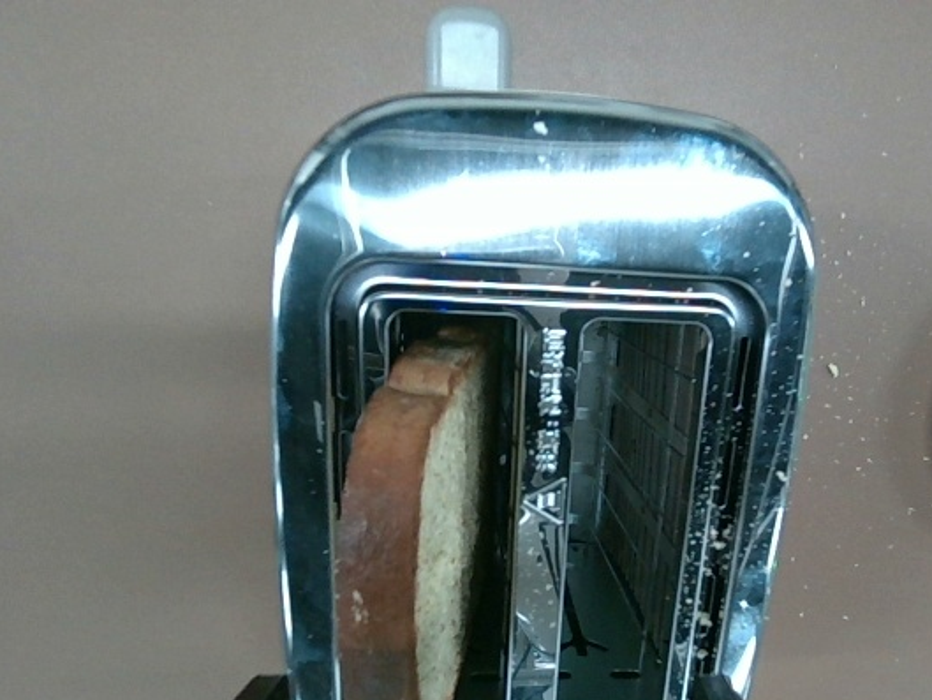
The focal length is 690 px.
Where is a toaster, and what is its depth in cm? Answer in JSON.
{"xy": [624, 242], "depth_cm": 17.5}
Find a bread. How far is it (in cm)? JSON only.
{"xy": [409, 529], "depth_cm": 15.0}
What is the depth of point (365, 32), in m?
0.313
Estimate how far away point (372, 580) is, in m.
0.149
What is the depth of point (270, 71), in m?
0.313
